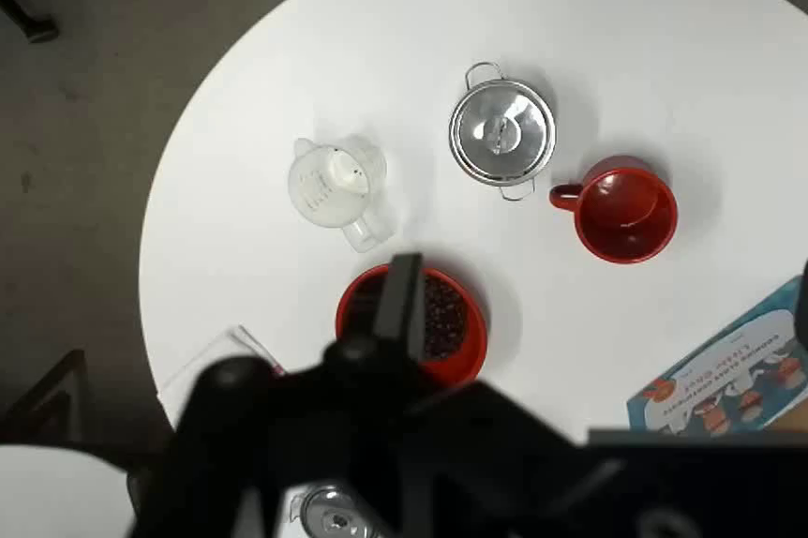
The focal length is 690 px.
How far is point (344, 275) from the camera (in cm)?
78.1
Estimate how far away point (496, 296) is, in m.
0.757
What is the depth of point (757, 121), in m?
0.657
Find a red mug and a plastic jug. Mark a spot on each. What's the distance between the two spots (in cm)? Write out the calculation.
Red mug: at (621, 203), depth ≈ 69.1 cm
Plastic jug: at (338, 171), depth ≈ 65.5 cm
Difference in the image plane ≈ 27.9 cm
Depth difference = 69.1 - 65.5 = 3.6 cm
Distance = sqrt(difference in the image plane^2 + depth difference^2) = sqrt(27.9^2 + 3.6^2) = 28.1 cm
